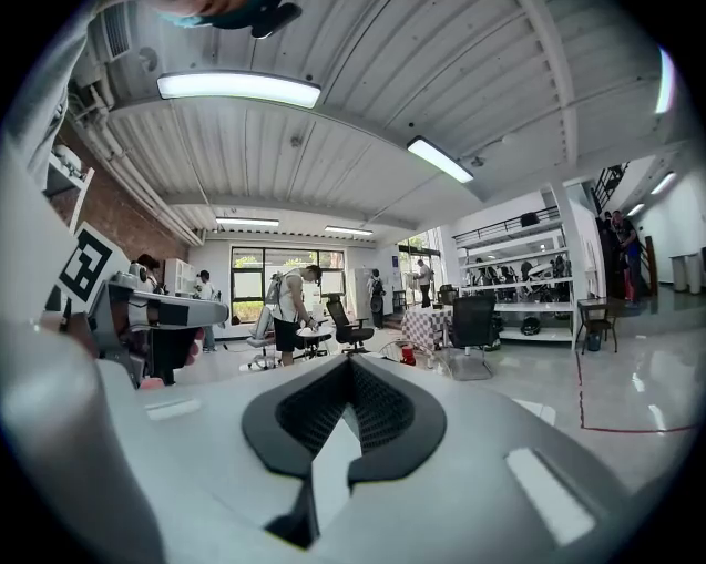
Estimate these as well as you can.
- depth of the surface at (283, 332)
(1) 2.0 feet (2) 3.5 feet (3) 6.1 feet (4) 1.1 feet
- (3)
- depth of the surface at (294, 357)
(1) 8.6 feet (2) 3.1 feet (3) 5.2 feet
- (1)
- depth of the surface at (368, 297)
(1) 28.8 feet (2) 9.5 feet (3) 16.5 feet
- (3)
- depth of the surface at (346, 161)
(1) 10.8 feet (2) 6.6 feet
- (2)
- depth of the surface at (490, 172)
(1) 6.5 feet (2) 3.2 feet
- (1)
